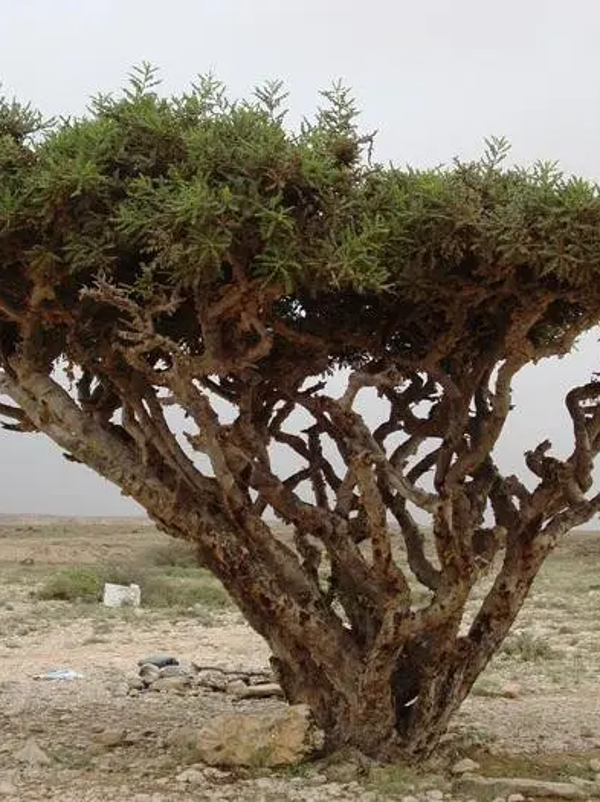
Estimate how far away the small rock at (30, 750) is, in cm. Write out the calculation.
Endpoints: (23, 743), (48, 764)
Physical size ≈ 27.3 cm
Size in the image = √((48 − 23)² + (764 − 743)²) = 33 px
Focal length ≈ 1050 px
Depth = focal length × physical size ÷ size in the image = 1050 × 27.3 ÷ 33 = 868.6 cm
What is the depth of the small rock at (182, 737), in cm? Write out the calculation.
Endpoints: (164, 740), (197, 740)
Physical size ≈ 28.7 cm
Size in the image = 197 − 164 = 33 px
Depth = focal length × physical size ÷ size in the image = 1050 × 28.7 ÷ 33 = 913.2 cm
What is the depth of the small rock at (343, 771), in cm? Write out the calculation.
Endpoints: (322, 768), (364, 772)
Physical size ≈ 32.0 cm
Size in the image = √((364 − 322)² + (772 − 768)²) = 42 px
Depth = focal length × physical size ÷ size in the image = 1050 × 32.0 ÷ 42 = 800.0 cm
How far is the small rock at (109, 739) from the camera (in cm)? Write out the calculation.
Endpoints: (94, 739), (127, 737)
Physical size ≈ 29.8 cm
Size in the image = √((127 − 94)² + (739 − 737)²) = 33 px
Depth = focal length × physical size ÷ size in the image = 1050 × 29.8 ÷ 33 = 948.2 cm
